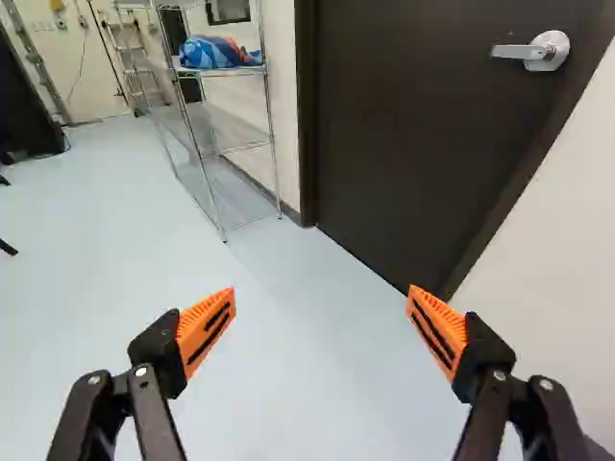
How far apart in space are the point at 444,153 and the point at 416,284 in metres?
0.59

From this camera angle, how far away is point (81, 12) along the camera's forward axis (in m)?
2.86

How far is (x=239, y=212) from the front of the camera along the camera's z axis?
1.66 metres

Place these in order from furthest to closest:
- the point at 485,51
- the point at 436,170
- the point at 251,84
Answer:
the point at 251,84, the point at 436,170, the point at 485,51

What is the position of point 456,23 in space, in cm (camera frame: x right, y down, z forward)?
(36.6, -55.6, 56.9)

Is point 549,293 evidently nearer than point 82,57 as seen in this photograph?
Yes

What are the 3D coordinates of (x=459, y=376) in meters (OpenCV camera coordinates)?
(0.074, 0.070, 0.116)

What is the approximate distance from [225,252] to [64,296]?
79.0 cm

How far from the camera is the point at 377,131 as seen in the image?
88.8 centimetres

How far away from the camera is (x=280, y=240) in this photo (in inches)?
57.20

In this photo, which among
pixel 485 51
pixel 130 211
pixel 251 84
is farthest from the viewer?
pixel 130 211

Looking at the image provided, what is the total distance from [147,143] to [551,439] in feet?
12.22

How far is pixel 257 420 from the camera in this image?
0.76 m

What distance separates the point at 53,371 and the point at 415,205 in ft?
5.12

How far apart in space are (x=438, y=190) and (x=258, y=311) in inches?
35.41

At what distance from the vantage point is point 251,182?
6.148 feet

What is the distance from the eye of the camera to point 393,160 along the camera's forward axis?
0.89 metres

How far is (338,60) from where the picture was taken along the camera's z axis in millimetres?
883

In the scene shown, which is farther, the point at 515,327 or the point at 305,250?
the point at 305,250

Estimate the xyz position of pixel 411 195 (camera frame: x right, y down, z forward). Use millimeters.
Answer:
(378, -173, 890)

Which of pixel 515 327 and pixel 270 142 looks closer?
pixel 515 327

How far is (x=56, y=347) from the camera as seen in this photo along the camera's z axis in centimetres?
93.5

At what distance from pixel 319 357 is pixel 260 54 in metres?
1.40
